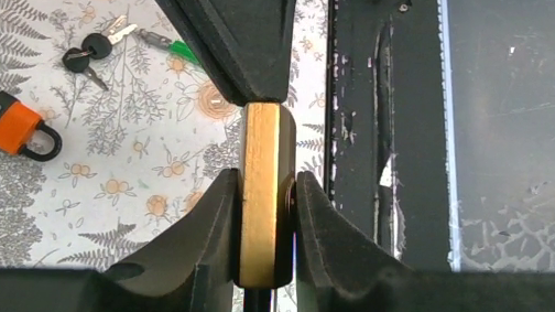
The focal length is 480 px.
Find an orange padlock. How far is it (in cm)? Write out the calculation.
Pixel: (8, 124)
Edges: (7, 151), (34, 111)
Size in pixels = sqrt((34 - 7)^2 + (151 - 111)^2) = 48 px
True size: about 4.1 cm
Depth = focal length * true size / size in pixels = 480 * 4.1 / 48 = 41.0 cm
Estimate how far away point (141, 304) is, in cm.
4.3
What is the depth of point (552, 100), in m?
0.519
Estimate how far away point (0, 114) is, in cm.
41.2
